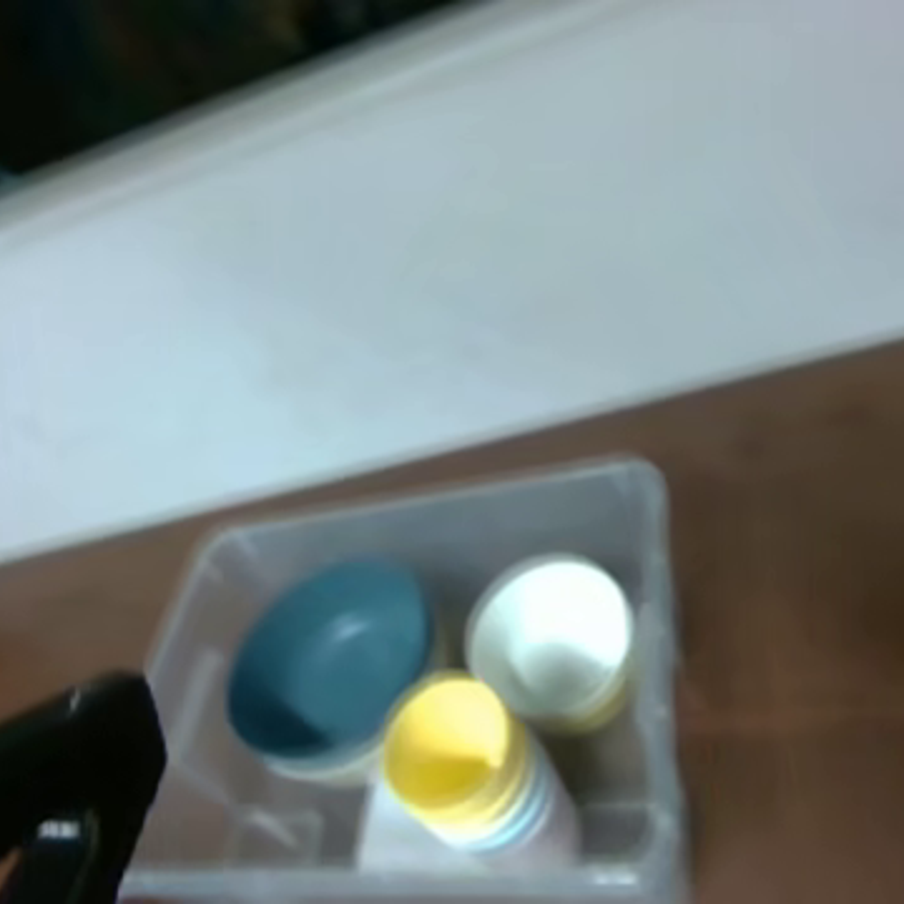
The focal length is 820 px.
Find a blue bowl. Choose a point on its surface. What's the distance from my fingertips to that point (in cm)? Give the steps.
Where the fingertips would meet: pixel (535, 747), depth ~ 9.5 cm
Blue bowl: pixel (335, 651), depth ~ 65.4 cm
Forward = object depth - fingertip depth = 65.4 - 9.5 = 55.9 cm
Right of the fingertips ~ -16.2 cm
Down from the fingertips ~ 12.8 cm
Straight-line distance = sqrt(forward**2 + right**2 + down**2) = sqrt(55.9**2 + (-16.2)**2 + 12.8**2) = 59.6 cm
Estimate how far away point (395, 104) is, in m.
0.58
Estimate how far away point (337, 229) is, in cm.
65.9
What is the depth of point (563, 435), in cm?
81.3
